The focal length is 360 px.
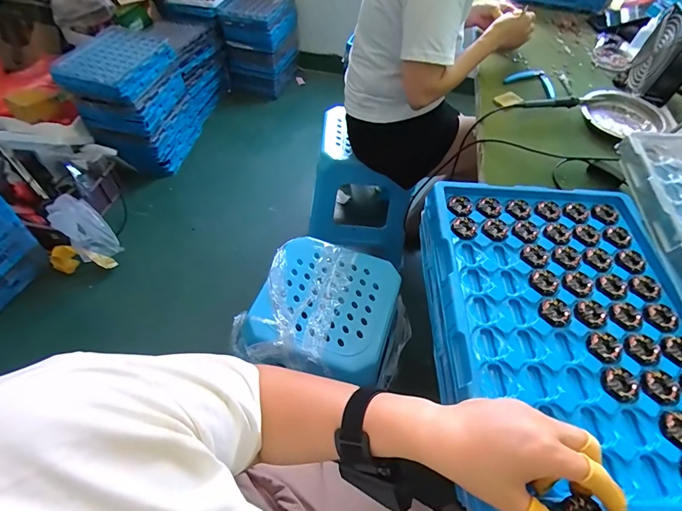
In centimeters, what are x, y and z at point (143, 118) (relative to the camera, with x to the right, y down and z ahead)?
(-81.8, -56.7, 150.8)

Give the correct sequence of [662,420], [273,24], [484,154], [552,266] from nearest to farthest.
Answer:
[662,420] → [552,266] → [484,154] → [273,24]

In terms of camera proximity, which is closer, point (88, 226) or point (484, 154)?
point (484, 154)

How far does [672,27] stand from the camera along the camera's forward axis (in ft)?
2.380

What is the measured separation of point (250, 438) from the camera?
12.44 inches

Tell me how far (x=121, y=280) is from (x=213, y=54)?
120.6 centimetres

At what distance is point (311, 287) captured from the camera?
81.6cm

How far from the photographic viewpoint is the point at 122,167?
1.603m

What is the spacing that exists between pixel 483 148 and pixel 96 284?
4.665 feet

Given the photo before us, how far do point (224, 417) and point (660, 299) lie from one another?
47.7cm

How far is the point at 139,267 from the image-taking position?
1.400 meters

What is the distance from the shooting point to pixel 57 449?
16.8cm

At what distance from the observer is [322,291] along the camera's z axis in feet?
2.646

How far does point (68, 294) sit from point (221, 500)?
1.482 meters

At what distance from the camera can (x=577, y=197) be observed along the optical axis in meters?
0.502

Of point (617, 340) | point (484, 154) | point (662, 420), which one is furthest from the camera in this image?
point (484, 154)

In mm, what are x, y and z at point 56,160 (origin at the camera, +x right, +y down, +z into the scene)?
(-1126, -377, 1443)

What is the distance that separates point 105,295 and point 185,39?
118.7 cm

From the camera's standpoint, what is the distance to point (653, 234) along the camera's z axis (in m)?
0.448

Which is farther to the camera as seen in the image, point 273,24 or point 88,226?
point 273,24

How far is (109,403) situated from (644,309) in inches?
19.97

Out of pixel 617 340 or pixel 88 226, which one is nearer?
pixel 617 340

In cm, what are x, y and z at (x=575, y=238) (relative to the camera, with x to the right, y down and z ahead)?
(29.6, -2.1, 46.1)
